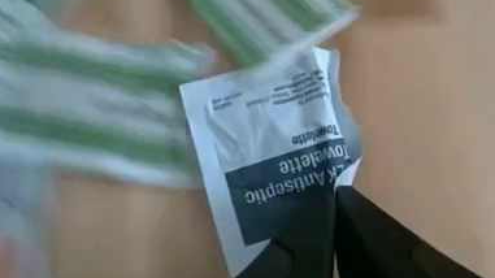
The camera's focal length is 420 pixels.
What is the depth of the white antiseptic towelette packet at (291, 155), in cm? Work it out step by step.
Real span ≈ 4.4 cm
Opposite edges: (204, 180), (360, 137)
Span in the image = √((360 - 204)² + (180 - 137)²) = 162 px
Depth = focal length × real span / span in the image = 420 × 4.4 / 162 = 11.4 cm
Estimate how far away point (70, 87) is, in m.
0.116
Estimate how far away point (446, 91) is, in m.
0.123
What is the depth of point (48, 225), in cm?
10.6
